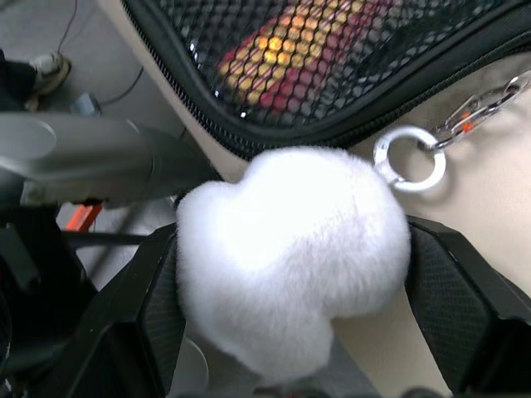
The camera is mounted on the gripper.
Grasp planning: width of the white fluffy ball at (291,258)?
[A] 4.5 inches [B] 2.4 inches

B

